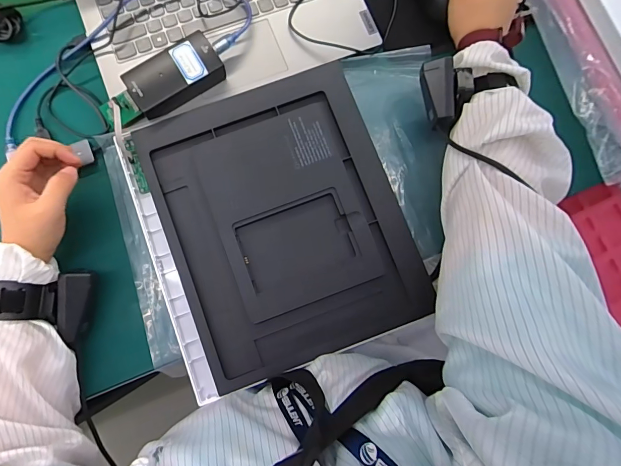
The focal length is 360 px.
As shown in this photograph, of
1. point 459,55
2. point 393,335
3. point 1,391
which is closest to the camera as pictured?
point 1,391

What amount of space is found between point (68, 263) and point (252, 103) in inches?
10.65

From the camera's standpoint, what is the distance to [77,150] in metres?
0.39

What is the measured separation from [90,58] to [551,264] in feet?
1.64

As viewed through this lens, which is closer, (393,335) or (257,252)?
(257,252)

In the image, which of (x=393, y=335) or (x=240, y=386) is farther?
(x=393, y=335)

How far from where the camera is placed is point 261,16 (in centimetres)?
43.6

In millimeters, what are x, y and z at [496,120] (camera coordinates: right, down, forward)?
(169, -104, 351)

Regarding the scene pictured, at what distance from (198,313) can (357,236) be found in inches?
7.38

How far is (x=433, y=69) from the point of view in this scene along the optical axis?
0.40 m

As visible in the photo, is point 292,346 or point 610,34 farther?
point 610,34

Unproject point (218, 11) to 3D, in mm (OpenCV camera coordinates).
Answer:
(-112, -267, 430)

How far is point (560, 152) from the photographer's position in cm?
35.2

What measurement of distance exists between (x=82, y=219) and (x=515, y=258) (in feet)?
1.40

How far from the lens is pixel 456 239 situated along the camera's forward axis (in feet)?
1.09

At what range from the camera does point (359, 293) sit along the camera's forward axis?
398 mm

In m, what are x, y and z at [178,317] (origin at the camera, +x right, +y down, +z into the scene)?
(-0.145, 0.092, 0.384)

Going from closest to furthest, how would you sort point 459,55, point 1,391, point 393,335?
point 1,391 → point 459,55 → point 393,335

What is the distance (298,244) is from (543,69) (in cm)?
38.0

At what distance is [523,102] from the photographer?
343 mm

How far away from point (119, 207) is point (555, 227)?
41.7cm

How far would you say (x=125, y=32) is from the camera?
1.356 ft

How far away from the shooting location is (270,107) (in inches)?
16.09
